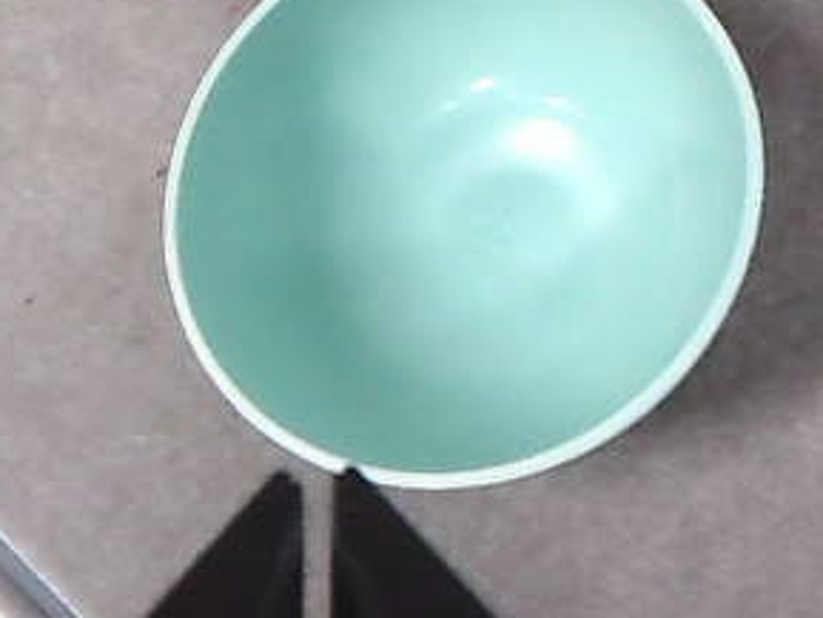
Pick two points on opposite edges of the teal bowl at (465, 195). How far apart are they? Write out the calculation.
Real size ≈ 11.7 cm
Opposite edges: (166, 199), (758, 199)
Apparent size = 758 − 166 = 592 px
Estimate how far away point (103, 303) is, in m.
0.34
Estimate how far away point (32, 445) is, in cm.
33.1
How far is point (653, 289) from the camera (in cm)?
26.4
